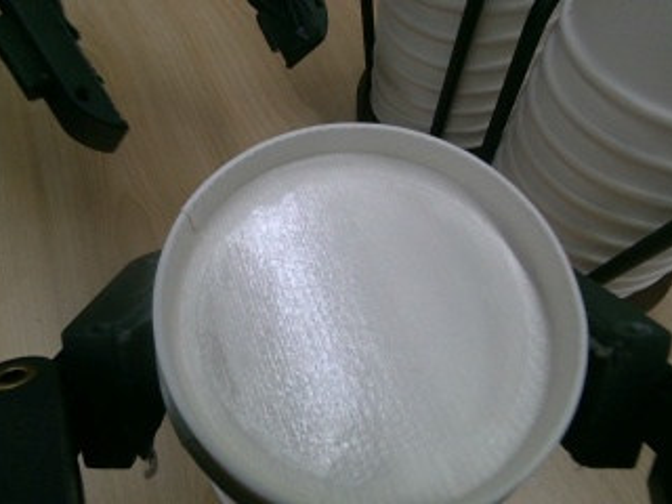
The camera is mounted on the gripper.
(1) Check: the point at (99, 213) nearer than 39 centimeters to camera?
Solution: Yes
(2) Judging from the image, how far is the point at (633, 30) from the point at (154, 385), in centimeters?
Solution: Around 14.0 centimeters
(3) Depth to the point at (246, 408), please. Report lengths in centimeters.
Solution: Around 6.8 centimeters
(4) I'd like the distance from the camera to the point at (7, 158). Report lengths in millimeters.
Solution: Around 285 millimeters
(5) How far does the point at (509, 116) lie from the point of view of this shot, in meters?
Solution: Around 0.190 meters
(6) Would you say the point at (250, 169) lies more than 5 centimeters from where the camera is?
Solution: Yes
